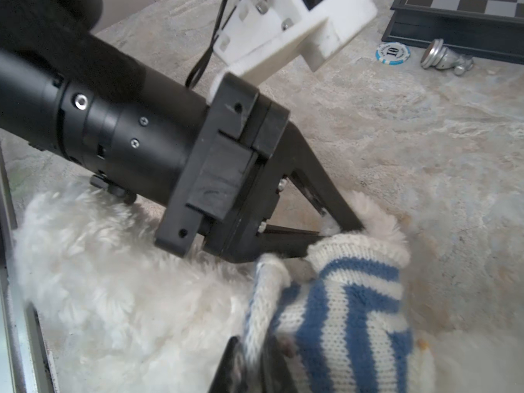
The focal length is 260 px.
- As seen in the frame, on which horizontal side of the fingertips is the blue-and-white striped shirt at (350, 314)?
= right
- Which direction on screen, down or up, brings the blue-and-white striped shirt at (350, 314) to the poker chip?
= up
- hey, quick one: if someone slid the blue-and-white striped shirt at (350, 314) over to the poker chip, would it be getting closer to the camera or farther from it?
= farther
- Determine whether the poker chip must be displaced right or left in the image frame to align with the gripper.
= left
